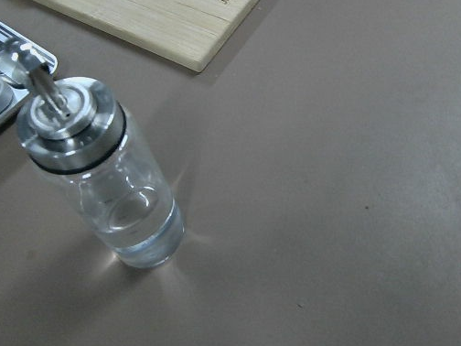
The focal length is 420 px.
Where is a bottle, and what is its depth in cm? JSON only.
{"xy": [86, 145], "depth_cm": 20.8}
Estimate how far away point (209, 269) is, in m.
0.331
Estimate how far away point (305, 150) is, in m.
0.382
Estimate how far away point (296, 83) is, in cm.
42.3
